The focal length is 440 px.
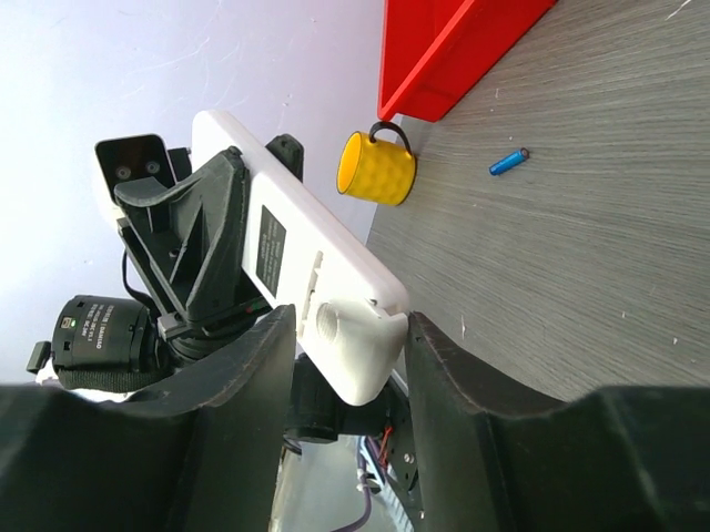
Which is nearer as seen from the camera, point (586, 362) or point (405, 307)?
point (405, 307)

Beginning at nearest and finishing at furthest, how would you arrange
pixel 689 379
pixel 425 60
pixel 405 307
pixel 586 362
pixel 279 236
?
1. pixel 405 307
2. pixel 279 236
3. pixel 689 379
4. pixel 586 362
5. pixel 425 60

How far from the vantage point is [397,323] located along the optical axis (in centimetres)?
13.0

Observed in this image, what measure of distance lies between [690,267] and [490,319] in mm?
168

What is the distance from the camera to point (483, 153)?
447 mm

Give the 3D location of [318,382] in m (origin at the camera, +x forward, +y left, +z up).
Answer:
(0.455, 0.040, -0.123)

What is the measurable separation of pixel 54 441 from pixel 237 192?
0.136 metres

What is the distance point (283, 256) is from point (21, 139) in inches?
24.69

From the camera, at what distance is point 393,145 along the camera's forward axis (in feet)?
1.890

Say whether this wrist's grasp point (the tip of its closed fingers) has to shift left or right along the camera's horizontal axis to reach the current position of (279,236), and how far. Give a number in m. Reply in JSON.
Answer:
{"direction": "left", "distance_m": 0.025}

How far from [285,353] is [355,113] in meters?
0.648

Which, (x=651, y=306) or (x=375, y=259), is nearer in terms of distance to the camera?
(x=375, y=259)

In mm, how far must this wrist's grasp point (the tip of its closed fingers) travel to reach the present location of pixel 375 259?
25

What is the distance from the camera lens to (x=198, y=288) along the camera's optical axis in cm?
18.3

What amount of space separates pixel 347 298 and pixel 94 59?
641mm

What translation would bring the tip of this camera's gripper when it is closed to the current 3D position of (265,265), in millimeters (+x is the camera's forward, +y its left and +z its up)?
(23, 33, 18)

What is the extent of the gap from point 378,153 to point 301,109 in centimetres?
19.4

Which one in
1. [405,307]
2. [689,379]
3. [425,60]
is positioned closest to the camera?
[405,307]

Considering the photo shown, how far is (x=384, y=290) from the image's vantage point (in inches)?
5.04

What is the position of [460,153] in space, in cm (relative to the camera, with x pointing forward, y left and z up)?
(48.7, -11.7, 12.6)

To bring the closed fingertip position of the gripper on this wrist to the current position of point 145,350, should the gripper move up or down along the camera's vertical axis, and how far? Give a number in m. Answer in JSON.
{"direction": "down", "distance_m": 0.036}

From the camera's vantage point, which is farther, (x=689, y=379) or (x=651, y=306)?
(x=651, y=306)

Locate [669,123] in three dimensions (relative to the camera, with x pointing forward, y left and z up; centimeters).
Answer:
(26.6, -19.3, 8.8)

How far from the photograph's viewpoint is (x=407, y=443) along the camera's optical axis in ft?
1.493

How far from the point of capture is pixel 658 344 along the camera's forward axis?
246 millimetres

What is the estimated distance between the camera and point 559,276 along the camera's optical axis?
1.059ft

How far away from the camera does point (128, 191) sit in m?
0.228
